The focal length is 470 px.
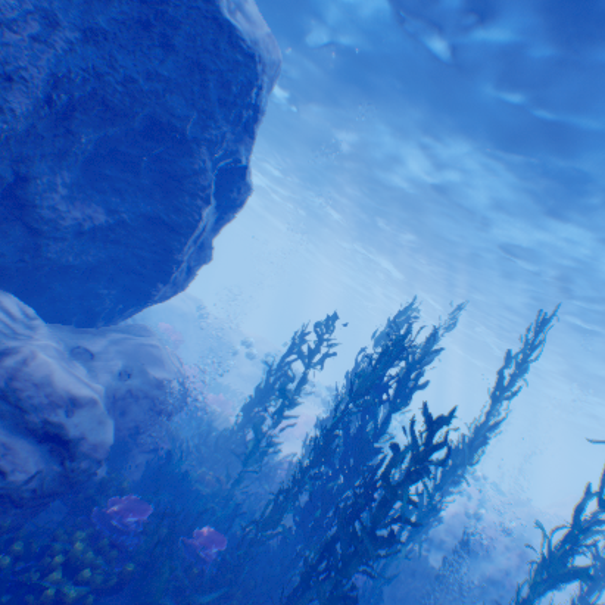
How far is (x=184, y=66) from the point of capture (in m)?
8.59

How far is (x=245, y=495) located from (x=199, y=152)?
332 inches

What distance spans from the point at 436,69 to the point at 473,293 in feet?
57.8

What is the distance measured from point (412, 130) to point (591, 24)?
737 cm

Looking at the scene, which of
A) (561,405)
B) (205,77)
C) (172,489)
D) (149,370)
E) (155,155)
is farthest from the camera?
(561,405)

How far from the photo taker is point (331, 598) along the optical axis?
7.00 meters

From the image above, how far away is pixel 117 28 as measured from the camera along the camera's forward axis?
25.2 feet

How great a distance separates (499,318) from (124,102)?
25761 millimetres

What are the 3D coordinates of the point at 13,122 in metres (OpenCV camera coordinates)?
(-3.84, -2.39, 7.00)

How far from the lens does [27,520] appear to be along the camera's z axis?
750 cm

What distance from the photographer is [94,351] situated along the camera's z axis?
32.2ft

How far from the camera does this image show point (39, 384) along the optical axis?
7.21 m

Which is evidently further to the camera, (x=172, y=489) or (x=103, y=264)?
(x=172, y=489)

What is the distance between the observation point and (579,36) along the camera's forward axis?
27.8ft

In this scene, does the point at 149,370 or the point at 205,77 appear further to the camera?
the point at 149,370

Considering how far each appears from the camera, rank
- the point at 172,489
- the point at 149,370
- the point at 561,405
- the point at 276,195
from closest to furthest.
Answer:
the point at 149,370 < the point at 172,489 < the point at 276,195 < the point at 561,405

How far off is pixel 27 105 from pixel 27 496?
545 centimetres

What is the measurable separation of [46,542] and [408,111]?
13833 millimetres

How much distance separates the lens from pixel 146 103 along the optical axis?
27.7 feet

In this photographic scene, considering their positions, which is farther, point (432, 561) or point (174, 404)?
point (432, 561)

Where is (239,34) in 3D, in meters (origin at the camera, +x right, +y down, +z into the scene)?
(-1.03, -4.58, 8.57)

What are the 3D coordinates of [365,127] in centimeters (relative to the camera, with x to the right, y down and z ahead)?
(238, -629, 1730)

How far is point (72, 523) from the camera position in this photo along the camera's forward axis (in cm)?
779
